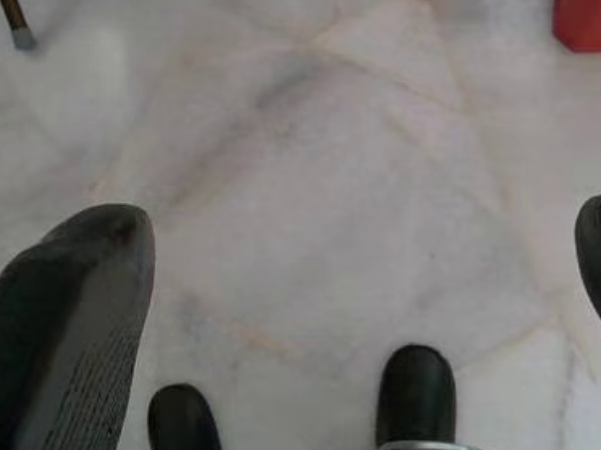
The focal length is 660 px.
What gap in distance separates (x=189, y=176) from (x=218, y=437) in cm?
27.0

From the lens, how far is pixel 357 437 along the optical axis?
0.635m

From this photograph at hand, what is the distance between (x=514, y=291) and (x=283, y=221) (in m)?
0.235

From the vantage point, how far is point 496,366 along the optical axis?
2.023ft

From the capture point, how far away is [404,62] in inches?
26.55

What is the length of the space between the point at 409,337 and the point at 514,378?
0.331 feet

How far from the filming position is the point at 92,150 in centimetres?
74.2

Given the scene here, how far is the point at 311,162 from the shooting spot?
0.678 metres

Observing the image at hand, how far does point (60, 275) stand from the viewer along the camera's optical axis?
0.071m

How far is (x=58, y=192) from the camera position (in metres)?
0.744

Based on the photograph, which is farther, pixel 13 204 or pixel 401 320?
pixel 13 204

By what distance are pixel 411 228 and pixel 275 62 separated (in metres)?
0.235

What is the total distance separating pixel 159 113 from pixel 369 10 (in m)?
0.261

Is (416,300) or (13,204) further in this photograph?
(13,204)

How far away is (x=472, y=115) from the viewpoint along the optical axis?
0.653 m

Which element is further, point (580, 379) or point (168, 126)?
point (168, 126)

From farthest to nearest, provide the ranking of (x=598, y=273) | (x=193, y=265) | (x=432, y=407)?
(x=193, y=265) → (x=432, y=407) → (x=598, y=273)

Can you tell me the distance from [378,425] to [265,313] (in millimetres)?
152

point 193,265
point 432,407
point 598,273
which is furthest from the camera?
point 193,265

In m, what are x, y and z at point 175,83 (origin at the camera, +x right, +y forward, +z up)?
(-0.144, 0.732, 0.162)

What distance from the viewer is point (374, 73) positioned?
679mm

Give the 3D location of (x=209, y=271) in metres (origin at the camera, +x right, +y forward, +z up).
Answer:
(-0.096, 0.683, -0.049)

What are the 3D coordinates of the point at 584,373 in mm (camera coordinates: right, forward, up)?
(256, 601, -134)
